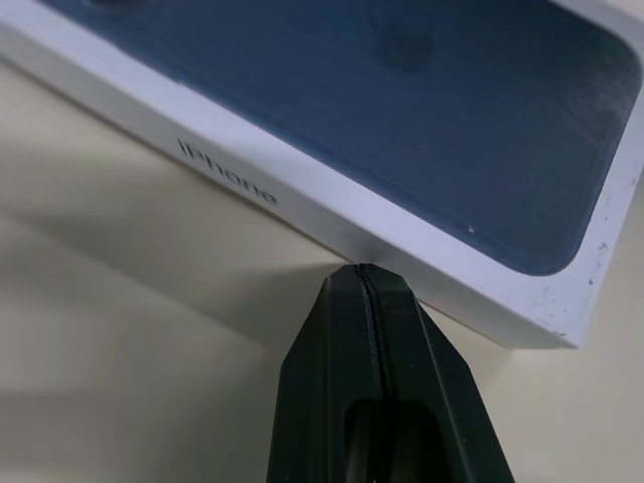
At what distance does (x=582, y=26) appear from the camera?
0.337 ft

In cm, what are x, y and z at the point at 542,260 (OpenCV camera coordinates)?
(4.6, 0.4, 8.2)

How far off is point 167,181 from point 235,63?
0.036 m

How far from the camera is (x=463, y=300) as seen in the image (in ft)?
0.280

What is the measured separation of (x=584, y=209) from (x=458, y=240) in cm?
3.2

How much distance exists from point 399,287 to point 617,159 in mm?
64

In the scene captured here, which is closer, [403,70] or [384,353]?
[384,353]

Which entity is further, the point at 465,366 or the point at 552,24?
the point at 552,24

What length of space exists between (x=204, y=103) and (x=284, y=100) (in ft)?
0.055

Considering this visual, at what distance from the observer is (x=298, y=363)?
0.065 m

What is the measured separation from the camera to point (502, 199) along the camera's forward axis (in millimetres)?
85

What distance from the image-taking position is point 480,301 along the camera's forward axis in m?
0.081

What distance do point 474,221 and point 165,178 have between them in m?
0.077

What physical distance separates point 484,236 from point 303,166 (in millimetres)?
40

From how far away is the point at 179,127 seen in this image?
0.083 metres

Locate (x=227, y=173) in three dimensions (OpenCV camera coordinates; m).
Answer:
(-0.021, -0.016, 0.089)

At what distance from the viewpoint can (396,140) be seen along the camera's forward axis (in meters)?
0.087

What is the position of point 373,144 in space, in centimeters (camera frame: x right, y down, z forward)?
(1.1, -2.1, 8.6)

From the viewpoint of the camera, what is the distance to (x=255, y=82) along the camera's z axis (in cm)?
8.6

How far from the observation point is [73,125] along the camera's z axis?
0.104 m
